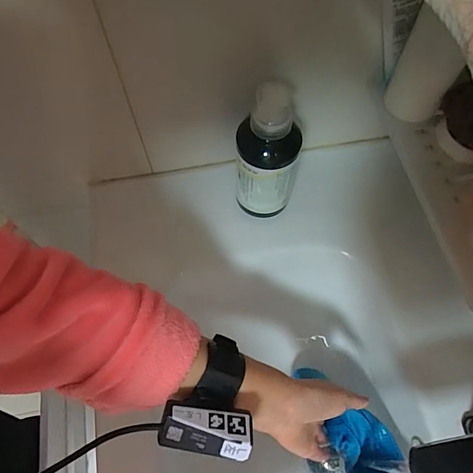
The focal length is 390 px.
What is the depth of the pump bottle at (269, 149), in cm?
44.5
